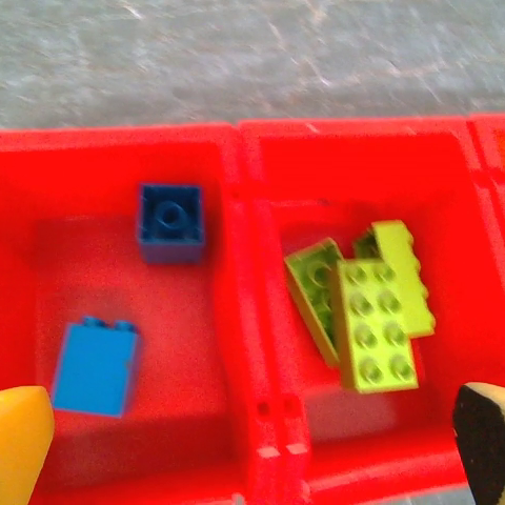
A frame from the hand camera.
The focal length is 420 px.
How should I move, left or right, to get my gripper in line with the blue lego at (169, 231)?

Left, that's it.

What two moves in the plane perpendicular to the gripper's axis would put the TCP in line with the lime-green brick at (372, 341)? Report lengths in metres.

Move 0.061 metres to the right and 0.054 metres down.

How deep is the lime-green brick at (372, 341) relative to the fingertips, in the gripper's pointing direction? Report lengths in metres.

0.094 metres.

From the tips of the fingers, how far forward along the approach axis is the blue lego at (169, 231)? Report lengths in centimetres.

That'd be 12.4 centimetres.

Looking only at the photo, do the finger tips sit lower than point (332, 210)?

Yes.

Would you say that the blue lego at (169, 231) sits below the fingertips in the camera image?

No.

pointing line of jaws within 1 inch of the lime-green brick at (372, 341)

no

